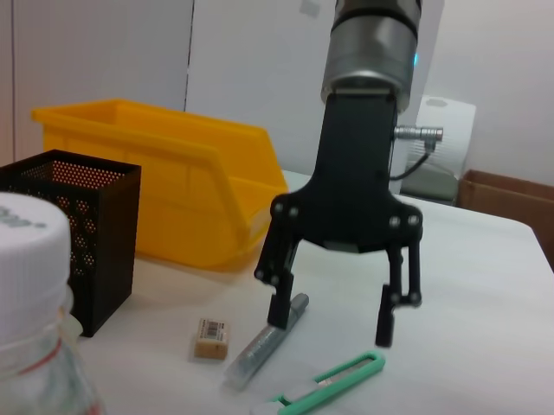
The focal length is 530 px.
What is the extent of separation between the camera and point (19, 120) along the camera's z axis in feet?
1.934

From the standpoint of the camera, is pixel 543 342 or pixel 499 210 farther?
pixel 499 210

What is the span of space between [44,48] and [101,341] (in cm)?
38.4

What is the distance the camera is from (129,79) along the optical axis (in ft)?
2.541

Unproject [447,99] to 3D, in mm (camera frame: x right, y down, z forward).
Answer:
(939, -590, 2836)

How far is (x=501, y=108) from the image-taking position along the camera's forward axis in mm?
2803

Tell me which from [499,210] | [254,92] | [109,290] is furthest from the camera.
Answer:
[499,210]

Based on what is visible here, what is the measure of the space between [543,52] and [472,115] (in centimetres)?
45.2

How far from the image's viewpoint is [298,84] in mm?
907

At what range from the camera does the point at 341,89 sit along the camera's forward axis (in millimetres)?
337

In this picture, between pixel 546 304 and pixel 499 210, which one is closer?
pixel 546 304

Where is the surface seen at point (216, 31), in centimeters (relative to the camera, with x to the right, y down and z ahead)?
(-9.4, -30.9, 91.4)

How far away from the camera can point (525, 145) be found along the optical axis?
2816 mm

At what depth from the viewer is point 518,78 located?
2.740 m

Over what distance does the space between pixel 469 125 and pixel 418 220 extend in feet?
8.639

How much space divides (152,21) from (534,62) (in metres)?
2.469

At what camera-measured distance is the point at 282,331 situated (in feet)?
1.305

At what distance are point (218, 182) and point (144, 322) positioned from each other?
13.2cm

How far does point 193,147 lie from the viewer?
1.471ft

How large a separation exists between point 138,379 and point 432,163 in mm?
2692

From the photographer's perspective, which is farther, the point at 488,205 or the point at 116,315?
the point at 488,205

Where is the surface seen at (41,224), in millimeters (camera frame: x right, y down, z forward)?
(-43, 3, 99)

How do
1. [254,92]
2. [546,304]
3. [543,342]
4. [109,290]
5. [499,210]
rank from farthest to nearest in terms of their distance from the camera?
[499,210], [254,92], [546,304], [543,342], [109,290]
